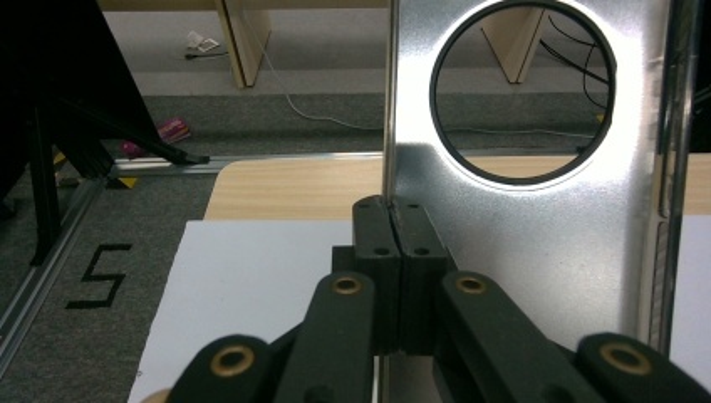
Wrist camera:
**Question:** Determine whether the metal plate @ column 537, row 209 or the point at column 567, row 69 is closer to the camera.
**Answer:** metal plate @ column 537, row 209

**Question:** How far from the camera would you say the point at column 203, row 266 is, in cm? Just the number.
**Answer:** 28.7

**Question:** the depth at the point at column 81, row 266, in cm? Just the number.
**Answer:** 103.6

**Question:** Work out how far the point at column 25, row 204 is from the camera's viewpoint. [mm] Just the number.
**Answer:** 1170

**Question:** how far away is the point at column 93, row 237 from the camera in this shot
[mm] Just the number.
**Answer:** 1097

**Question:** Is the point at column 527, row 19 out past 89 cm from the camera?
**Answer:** Yes

